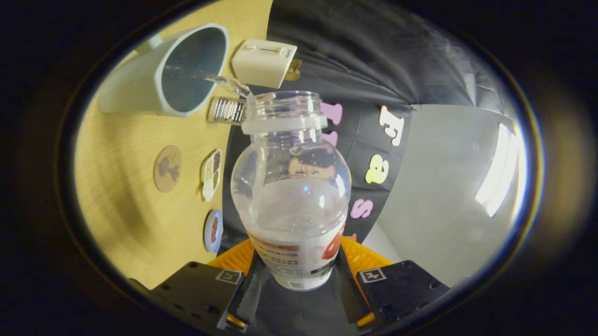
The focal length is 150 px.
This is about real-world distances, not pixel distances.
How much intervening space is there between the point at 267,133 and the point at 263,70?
0.38 m

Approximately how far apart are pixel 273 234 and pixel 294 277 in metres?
0.06

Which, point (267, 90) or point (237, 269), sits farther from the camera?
point (267, 90)

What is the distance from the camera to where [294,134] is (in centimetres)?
6.6

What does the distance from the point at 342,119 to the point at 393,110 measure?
0.56 m

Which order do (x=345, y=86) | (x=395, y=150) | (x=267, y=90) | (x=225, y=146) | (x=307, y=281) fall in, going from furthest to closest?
(x=395, y=150) → (x=345, y=86) → (x=267, y=90) → (x=225, y=146) → (x=307, y=281)

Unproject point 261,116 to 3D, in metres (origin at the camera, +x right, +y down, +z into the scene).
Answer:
(-0.019, -0.031, 0.066)

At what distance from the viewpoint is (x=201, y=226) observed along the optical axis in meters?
0.36

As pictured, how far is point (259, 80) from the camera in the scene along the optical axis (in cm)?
37.9

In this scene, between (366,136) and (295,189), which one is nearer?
(295,189)

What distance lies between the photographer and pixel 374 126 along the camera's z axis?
3.264 feet

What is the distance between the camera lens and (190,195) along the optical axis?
0.28 metres

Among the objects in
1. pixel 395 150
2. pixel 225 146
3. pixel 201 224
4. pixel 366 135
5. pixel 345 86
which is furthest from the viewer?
pixel 395 150

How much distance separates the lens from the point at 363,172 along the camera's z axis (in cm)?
106.6

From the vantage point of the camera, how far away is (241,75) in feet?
1.09

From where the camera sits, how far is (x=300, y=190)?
0.07m

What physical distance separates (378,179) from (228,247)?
1265 millimetres

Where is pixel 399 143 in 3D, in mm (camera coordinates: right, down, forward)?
(869, -311, 1152)

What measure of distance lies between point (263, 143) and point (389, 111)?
1.31 meters

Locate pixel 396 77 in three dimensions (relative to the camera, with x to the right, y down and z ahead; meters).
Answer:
(0.641, -0.754, 0.687)

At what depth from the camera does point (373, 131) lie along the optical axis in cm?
100.3

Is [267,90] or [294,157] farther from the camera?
[267,90]

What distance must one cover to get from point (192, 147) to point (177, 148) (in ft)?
0.22
